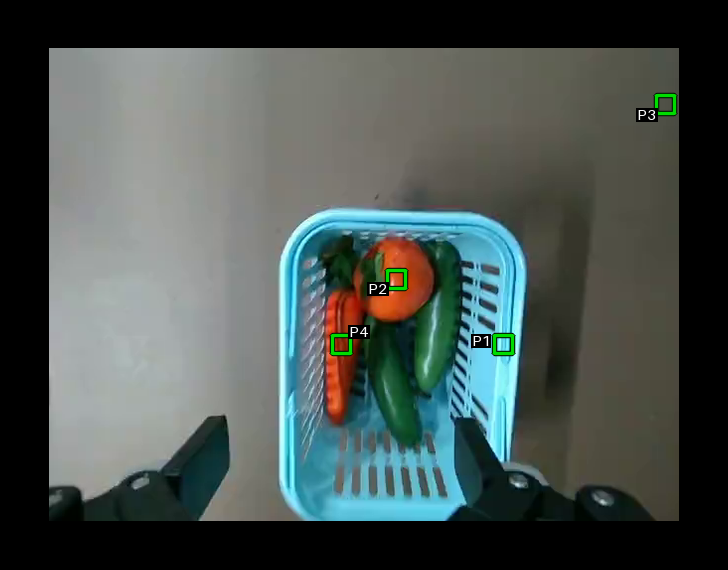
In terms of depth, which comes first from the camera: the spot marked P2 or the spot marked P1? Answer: spot marked P1
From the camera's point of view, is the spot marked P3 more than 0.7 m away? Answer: no
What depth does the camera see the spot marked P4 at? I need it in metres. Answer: 0.428
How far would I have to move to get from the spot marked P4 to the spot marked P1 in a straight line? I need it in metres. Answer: 0.177
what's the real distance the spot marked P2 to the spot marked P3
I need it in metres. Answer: 0.370
